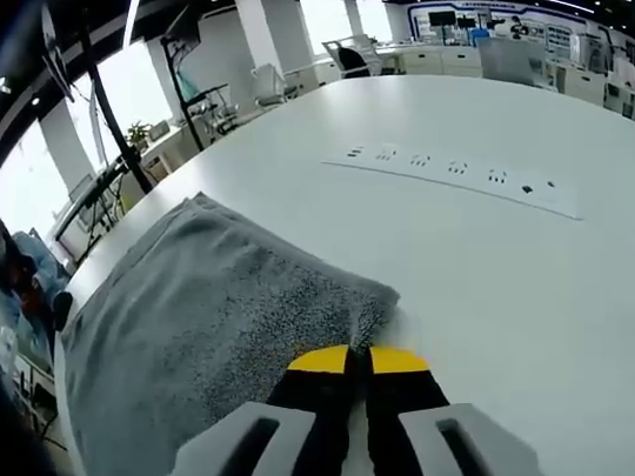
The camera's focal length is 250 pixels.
(1) Estimate the camera's range to the towel at (212, 315). In mm, please. Spell it out.
Solution: One hundred sixty millimetres.
(2) Depth estimate for the spot at pixel (371, 88), please. In mm, please. Spell it out.
Solution: Five hundred eighty-four millimetres.
(3) how far away is the white power strip at (458, 173) from the camera in this shot
In mm, please. Spell it out.
Solution: Two hundred eight millimetres.
(4) In this picture, how far from the camera is the spot at pixel (507, 135) (mm)? Spell it out.
Solution: Two hundred thirty-seven millimetres.
(5) is the spot at pixel (303, 266) behind the spot at pixel (308, 45) depth-wise
Solution: No.
(6) How far off is the spot at pixel (469, 247) from whoever took this picture (mm)? Spell it out.
Solution: One hundred forty-seven millimetres.
